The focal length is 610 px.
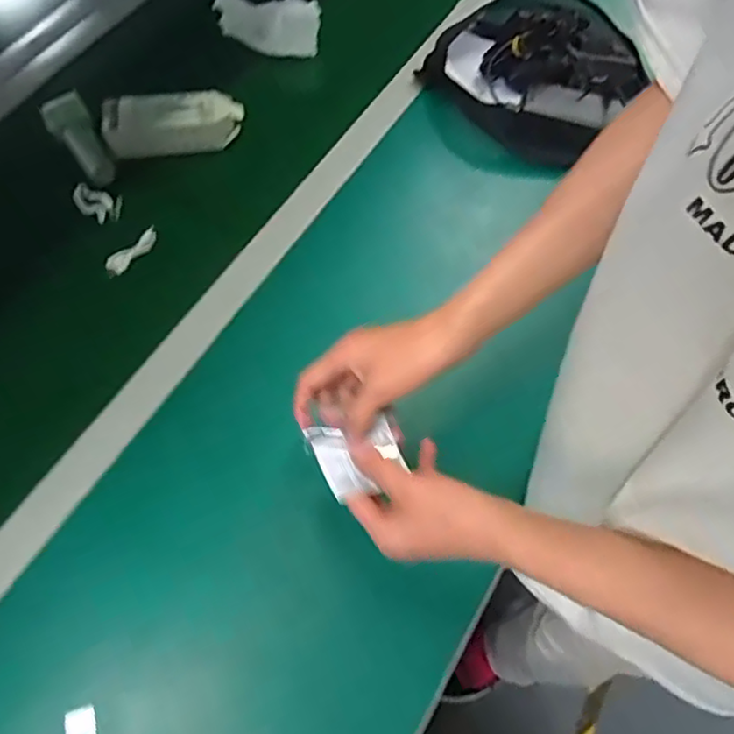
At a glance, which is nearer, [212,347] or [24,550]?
[24,550]

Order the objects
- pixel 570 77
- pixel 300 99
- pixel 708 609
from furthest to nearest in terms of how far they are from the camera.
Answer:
pixel 300 99, pixel 570 77, pixel 708 609

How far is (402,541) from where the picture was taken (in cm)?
41.5

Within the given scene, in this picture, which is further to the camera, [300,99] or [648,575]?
[300,99]

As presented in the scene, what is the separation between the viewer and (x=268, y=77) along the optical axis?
1.091 metres

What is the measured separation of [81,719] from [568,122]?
76.9 cm

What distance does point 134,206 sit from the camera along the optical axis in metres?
0.761

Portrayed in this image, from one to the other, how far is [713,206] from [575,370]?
0.628 feet

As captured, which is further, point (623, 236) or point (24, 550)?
point (24, 550)

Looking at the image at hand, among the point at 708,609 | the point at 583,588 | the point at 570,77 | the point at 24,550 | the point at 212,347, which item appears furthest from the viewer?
the point at 570,77

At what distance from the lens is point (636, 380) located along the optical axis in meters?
0.395

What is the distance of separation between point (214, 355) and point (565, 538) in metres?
0.381

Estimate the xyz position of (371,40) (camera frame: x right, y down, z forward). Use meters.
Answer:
(0.009, -0.615, 1.158)

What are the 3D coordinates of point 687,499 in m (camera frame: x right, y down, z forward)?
(0.165, 0.069, 0.321)

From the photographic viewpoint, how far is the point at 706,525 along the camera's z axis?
0.305m

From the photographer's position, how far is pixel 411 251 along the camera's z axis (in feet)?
2.241

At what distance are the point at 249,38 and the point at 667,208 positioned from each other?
643 mm

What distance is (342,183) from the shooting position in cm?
71.4

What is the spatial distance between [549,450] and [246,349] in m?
0.305

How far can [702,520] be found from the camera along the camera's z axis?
307 mm

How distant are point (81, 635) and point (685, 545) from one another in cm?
45.2

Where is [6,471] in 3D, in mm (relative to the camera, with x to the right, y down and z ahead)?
(-409, 119, 690)

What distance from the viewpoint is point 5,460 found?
689 millimetres
